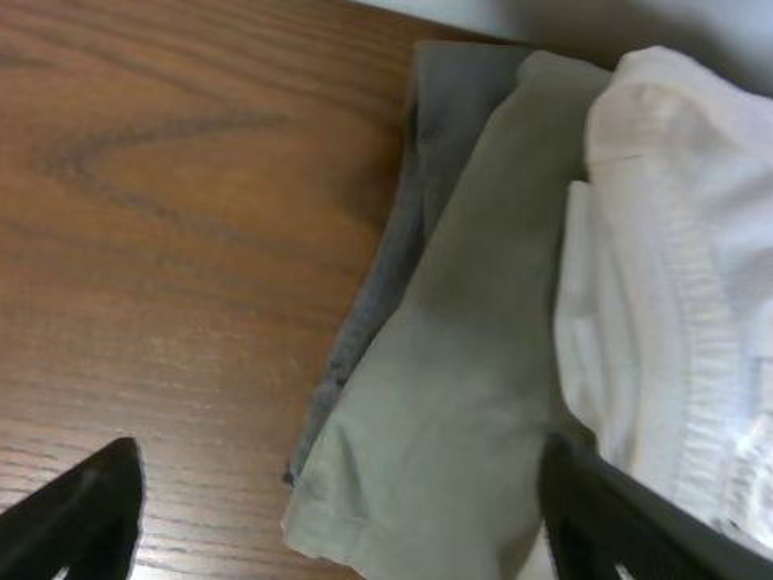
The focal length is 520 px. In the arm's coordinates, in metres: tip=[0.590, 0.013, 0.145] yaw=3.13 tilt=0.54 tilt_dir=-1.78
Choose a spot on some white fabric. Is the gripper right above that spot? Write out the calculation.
White fabric: pixel (712, 247)
Spot straight below the gripper: (299, 394)
Offset right in the image ~ 0.111 m
Offset up in the image ~ 0.052 m
Image right, in the arm's axes = (cos(yaw), sin(yaw)) = (cos(3.13), sin(3.13)) = (-1.000, 0.012)
Image up, in the arm's axes = (-sin(yaw), cos(yaw)) = (-0.012, -1.000)
Move = offset right * image right + offset up * image up = 0.111 * (-1.000, 0.012) + 0.052 * (-0.012, -1.000) = (-0.112, -0.051) m
Goal = tip + move = (0.590, 0.013) + (-0.112, -0.051) = (0.478, -0.038) m
Length of the move = sqrt((-0.112)**2 + (-0.051)**2) = 0.123 m
Lined up (within 0.02 m)? 0.123 >= 0.02, so no
